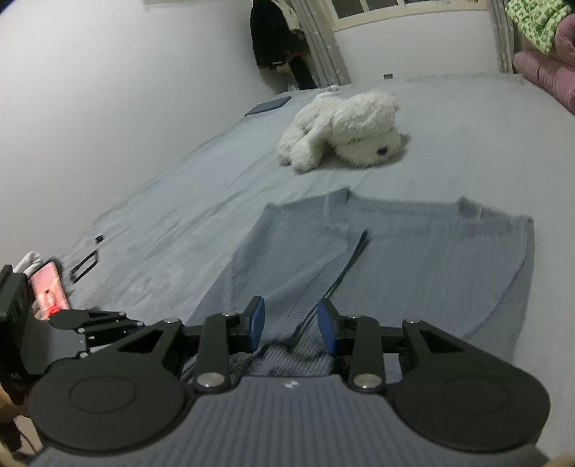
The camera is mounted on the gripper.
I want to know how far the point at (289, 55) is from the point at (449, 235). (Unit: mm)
2273
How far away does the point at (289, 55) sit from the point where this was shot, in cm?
189.5
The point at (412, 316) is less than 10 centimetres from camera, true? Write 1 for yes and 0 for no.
0
